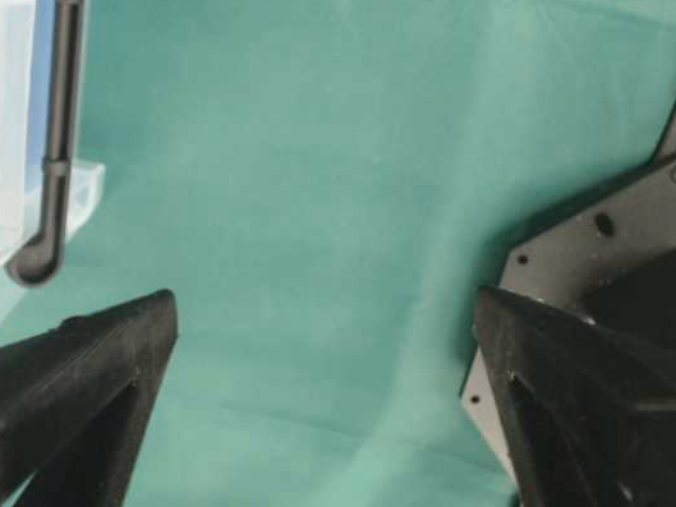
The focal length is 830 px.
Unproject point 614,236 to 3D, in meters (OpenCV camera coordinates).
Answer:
(0.125, -0.007, 0.378)

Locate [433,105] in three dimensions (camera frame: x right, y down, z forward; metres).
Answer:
(0.043, -0.067, 0.376)

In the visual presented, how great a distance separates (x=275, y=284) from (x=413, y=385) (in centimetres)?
9.1

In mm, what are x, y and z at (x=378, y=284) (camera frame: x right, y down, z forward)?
(20, 15, 411)

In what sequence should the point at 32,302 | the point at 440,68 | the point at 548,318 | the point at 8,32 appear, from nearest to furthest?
the point at 548,318 < the point at 8,32 < the point at 440,68 < the point at 32,302

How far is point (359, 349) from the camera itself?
42.6cm

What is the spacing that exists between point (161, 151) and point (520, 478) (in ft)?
0.951

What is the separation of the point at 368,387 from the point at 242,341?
7.0 centimetres

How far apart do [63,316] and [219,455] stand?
0.113m

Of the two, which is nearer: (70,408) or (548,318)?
(70,408)

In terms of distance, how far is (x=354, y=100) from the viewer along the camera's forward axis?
377 millimetres

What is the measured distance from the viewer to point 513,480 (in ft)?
1.484

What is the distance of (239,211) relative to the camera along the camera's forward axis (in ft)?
1.307

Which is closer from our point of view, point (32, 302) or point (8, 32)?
point (8, 32)

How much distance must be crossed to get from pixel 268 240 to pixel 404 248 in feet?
0.216

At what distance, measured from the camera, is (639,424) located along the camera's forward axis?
0.093 m

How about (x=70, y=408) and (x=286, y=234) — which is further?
(x=286, y=234)

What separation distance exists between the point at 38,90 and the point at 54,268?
0.069m

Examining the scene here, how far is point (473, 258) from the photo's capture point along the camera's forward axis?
0.403 metres

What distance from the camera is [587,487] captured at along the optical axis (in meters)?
0.122

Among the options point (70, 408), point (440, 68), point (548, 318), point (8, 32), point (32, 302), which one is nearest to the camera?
point (70, 408)

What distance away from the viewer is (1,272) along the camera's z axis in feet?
0.934

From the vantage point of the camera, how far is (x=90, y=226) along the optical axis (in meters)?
0.404
